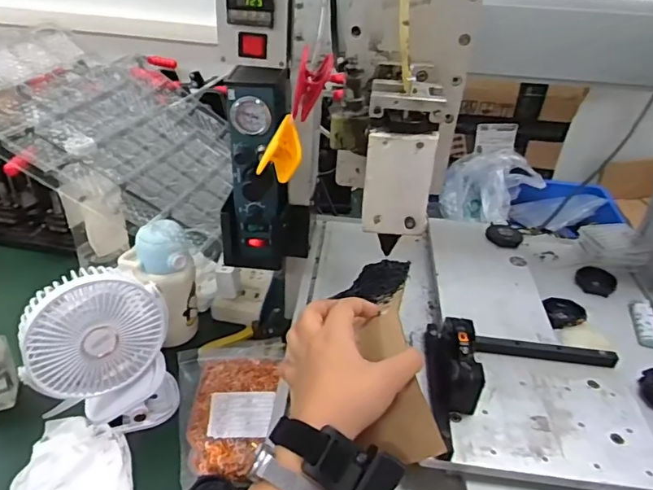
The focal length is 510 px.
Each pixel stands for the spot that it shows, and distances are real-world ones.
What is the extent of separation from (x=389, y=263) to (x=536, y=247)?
0.986 feet

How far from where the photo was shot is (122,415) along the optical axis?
0.61 metres

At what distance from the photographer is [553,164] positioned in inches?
40.32

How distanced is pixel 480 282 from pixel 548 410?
0.21 meters

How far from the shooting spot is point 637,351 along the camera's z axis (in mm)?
572

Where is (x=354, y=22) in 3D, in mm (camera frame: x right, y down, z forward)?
(24, -197, 459)

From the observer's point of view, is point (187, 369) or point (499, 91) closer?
point (187, 369)

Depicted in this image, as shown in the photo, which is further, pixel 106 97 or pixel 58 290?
pixel 106 97

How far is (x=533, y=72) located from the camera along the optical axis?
948 mm

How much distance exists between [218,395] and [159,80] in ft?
1.99

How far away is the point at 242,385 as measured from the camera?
649 mm

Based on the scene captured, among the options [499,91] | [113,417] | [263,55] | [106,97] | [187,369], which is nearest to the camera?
[263,55]

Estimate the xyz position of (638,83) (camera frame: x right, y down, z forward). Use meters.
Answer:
(0.426, -0.220, 0.722)

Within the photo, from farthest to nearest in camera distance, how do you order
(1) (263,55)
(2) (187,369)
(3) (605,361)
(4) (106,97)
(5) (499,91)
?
(5) (499,91)
(4) (106,97)
(2) (187,369)
(1) (263,55)
(3) (605,361)

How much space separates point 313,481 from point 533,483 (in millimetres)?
186

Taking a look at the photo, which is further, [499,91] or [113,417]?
[499,91]

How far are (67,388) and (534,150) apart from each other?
0.89 meters

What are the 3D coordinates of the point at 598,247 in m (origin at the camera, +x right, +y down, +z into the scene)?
(0.362, 0.003, 0.699)

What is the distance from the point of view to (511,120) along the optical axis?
998 mm

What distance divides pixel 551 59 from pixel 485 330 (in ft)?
1.82

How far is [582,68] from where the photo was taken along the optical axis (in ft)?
2.70

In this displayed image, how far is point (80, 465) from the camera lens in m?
0.56

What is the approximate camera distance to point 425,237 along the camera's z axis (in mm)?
758
